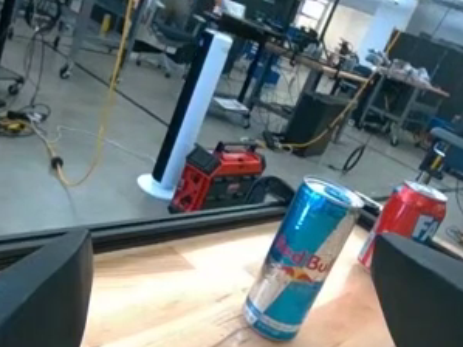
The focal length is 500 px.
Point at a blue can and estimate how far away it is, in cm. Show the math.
Position in the image: (324, 213)
Endpoints: (262, 335), (338, 184)
Span in the image = √((338 − 262)² + (335 − 184)²) = 169 px
Actual span ≈ 13.9 cm
Depth = focal length × actual span / span in the image = 500 × 13.9 / 169 = 41.1 cm
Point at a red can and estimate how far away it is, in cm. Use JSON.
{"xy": [412, 214], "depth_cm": 57.4}
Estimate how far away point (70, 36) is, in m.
3.712
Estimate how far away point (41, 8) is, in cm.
358.0
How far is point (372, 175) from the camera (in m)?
4.421
